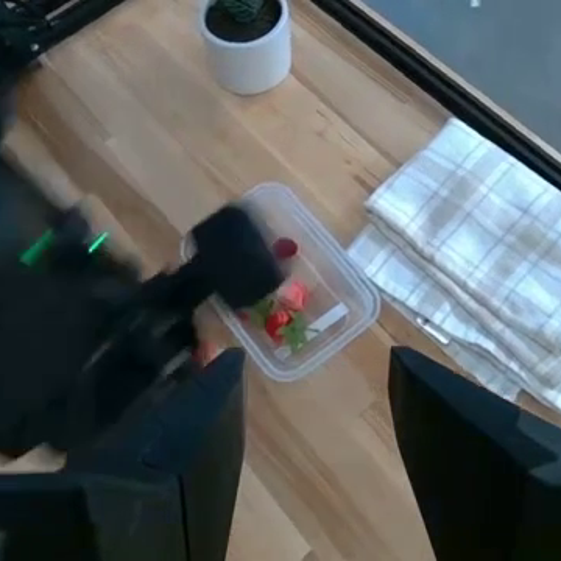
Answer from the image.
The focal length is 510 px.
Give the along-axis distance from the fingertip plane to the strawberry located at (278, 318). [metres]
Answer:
0.333 m
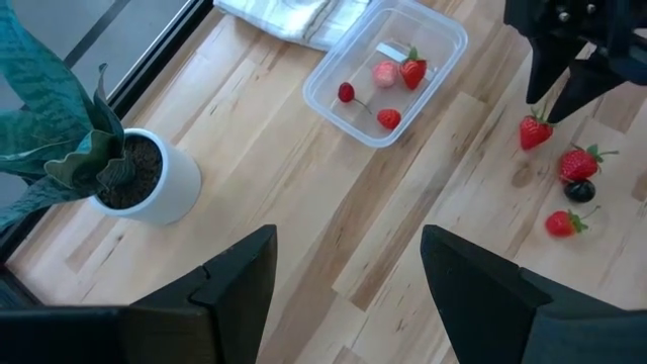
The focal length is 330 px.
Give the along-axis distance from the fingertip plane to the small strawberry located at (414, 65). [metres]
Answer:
0.308 m
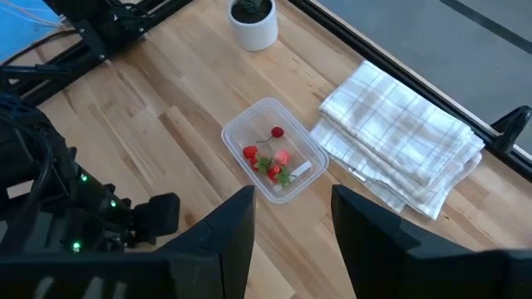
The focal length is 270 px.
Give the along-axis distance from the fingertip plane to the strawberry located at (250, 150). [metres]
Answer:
0.369 m
